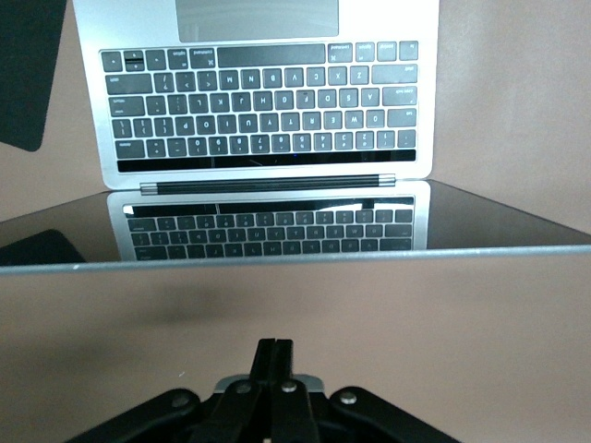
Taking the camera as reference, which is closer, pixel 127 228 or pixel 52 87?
pixel 127 228

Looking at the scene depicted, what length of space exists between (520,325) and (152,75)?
1.426 ft

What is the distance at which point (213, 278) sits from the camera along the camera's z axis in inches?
14.08

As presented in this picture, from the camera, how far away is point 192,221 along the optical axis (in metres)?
0.262

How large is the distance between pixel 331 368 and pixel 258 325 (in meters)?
0.093

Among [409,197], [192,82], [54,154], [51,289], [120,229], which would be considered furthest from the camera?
[51,289]

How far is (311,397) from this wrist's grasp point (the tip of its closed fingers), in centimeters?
4.7

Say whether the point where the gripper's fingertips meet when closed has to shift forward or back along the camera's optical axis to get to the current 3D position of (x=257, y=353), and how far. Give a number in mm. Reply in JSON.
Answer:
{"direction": "back", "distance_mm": 19}

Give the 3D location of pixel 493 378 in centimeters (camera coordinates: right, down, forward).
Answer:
(21.4, 16.8, 38.8)

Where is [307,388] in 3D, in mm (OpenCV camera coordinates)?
(3, 56, 123)

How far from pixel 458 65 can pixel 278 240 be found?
23.5 cm

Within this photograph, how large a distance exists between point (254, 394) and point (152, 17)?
310mm

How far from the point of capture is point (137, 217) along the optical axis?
0.859 feet

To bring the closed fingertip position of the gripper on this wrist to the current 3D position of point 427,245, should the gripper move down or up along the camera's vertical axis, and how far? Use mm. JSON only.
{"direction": "up", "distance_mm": 52}

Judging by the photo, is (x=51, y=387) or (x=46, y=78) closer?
(x=46, y=78)

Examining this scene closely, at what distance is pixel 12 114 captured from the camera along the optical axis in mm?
320

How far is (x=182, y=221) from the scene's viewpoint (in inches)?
10.52

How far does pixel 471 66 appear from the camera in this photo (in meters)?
0.314

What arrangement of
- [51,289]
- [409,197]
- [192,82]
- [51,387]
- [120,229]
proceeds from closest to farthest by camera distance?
[120,229]
[409,197]
[192,82]
[51,289]
[51,387]

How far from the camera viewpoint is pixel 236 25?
29.8cm

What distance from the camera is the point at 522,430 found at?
40.5cm

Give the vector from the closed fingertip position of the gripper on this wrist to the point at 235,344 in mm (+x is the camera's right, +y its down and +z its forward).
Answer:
(-55, 63, 211)

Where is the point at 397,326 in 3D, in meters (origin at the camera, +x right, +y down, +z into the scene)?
(0.103, 0.105, 0.372)

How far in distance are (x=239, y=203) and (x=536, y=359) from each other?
35.8 centimetres

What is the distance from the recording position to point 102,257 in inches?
7.20

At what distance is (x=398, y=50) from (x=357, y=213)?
156 mm

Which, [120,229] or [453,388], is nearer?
[120,229]
